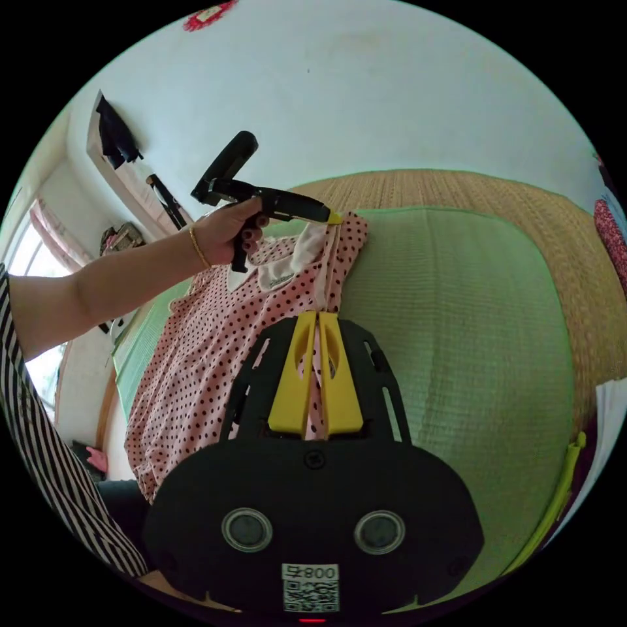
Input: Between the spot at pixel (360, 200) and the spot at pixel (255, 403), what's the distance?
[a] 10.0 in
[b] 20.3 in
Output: b
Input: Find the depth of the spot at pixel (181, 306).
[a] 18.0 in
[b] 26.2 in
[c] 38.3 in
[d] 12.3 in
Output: a
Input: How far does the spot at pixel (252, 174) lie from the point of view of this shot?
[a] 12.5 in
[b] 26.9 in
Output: b
